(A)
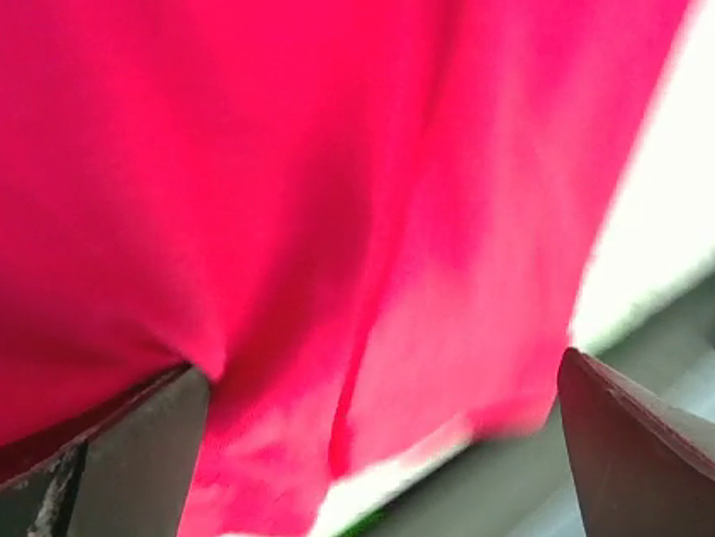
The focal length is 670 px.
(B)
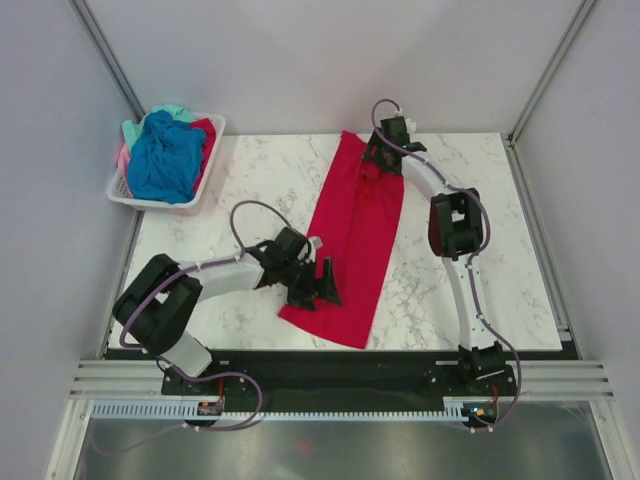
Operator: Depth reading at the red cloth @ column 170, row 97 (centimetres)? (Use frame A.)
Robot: approximately 10.9 cm
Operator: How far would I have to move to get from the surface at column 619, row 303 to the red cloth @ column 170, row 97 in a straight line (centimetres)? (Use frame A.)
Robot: approximately 22.9 cm
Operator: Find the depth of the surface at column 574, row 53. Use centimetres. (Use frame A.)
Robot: approximately 16.2 cm
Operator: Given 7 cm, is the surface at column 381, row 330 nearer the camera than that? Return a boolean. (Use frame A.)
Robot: false
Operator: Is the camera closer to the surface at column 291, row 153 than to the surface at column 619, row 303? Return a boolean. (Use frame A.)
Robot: true
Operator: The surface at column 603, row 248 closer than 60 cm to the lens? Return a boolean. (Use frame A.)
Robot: true
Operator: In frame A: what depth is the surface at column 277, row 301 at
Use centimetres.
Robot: approximately 14.7 cm
